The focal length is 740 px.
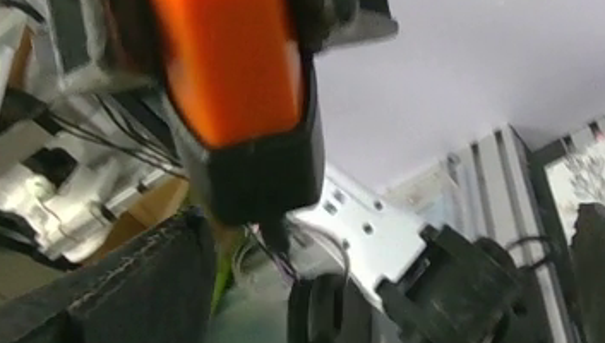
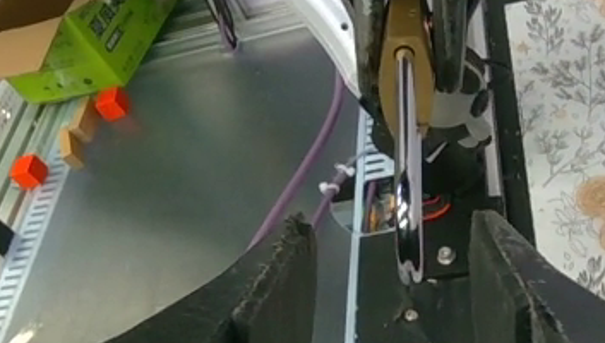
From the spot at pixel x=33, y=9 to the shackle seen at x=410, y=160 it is 0.867m.
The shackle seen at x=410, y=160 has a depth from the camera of 0.158m.
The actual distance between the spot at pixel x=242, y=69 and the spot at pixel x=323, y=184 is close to 0.221m.
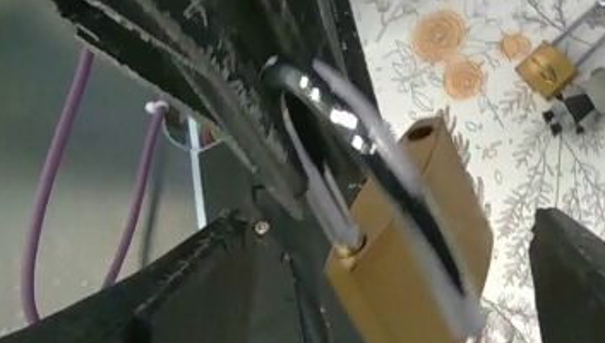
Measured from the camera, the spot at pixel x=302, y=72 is 0.150m away.
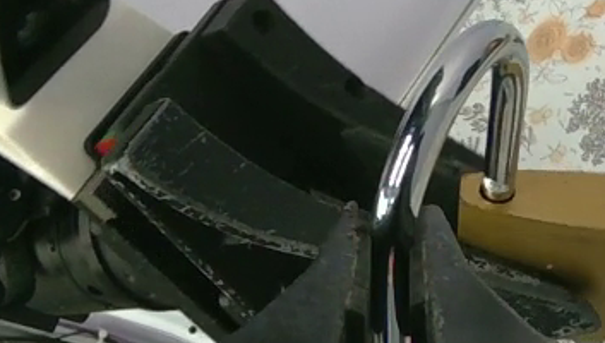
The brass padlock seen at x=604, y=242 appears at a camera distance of 0.167m.
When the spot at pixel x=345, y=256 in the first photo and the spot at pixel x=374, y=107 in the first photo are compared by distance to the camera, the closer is the spot at pixel x=345, y=256 in the first photo.
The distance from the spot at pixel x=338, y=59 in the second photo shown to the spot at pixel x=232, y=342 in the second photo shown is 0.470m.
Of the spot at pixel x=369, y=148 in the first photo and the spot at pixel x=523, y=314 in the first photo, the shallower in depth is the spot at pixel x=523, y=314 in the first photo.
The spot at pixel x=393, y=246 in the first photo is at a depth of 0.495m.
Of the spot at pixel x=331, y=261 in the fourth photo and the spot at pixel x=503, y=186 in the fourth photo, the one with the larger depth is the spot at pixel x=503, y=186 in the fourth photo.
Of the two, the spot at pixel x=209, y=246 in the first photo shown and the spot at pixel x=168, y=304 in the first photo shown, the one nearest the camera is the spot at pixel x=168, y=304 in the first photo shown.
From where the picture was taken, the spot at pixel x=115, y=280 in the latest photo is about 0.243m away.
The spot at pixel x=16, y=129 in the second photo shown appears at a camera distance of 0.937m.
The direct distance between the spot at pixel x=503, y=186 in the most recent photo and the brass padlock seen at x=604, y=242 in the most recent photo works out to 0.027m.
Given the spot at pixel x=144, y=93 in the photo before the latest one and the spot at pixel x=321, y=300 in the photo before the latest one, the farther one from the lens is the spot at pixel x=144, y=93 in the photo before the latest one.
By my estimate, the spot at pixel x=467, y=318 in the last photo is 0.088m from the camera.
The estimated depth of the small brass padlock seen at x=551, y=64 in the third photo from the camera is 0.432m.
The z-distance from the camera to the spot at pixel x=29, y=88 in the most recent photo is 0.193m.
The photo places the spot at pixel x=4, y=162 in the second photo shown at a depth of 0.895m.
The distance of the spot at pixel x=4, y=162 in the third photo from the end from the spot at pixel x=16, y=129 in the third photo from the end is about 0.058m.
